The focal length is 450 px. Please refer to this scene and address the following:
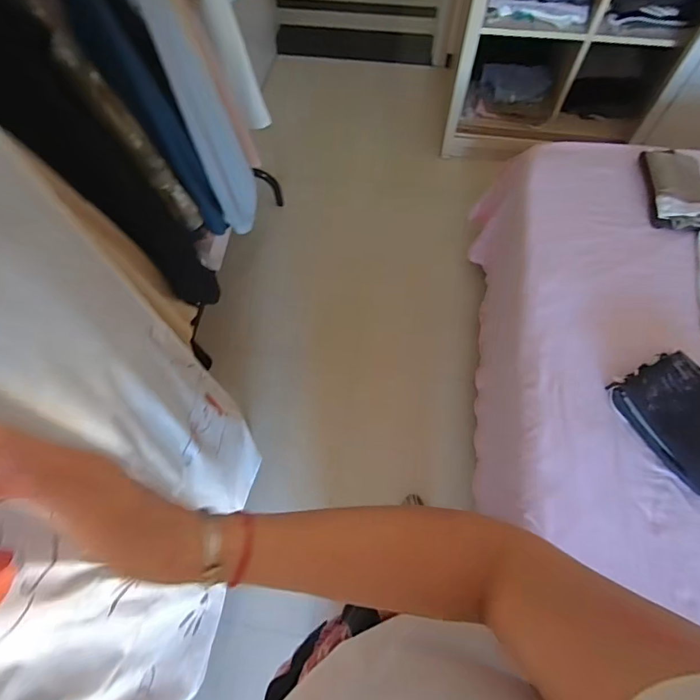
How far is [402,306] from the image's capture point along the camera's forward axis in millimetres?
1994

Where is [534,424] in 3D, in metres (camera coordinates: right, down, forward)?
(0.402, 0.162, 0.986)

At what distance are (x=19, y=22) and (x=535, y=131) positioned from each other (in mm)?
1741

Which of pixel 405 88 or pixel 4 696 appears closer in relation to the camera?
pixel 4 696

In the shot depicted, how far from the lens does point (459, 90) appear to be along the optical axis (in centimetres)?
159.1

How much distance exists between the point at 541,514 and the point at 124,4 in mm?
1150

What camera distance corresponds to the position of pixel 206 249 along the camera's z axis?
1426 millimetres

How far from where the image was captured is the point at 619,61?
1524mm

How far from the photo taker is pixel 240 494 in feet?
4.03

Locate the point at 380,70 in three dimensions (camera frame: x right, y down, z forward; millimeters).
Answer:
(131, -1197, 1893)

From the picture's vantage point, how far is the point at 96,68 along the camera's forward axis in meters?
0.70

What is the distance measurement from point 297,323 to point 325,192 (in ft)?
2.03

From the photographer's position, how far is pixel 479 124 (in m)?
1.78

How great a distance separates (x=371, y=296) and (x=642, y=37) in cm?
128.6

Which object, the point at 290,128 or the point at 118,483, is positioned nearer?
the point at 118,483

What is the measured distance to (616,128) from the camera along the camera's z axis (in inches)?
66.01

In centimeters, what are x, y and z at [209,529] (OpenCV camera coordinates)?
(-8.1, 10.3, 25.8)

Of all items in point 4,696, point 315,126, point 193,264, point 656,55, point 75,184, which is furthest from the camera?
point 315,126

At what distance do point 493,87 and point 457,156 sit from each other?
10.93 inches

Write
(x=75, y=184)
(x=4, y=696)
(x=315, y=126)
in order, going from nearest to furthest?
(x=4, y=696)
(x=75, y=184)
(x=315, y=126)

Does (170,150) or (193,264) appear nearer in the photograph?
(170,150)

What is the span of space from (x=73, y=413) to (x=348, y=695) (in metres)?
0.39

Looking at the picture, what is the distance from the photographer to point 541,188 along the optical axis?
1181 mm
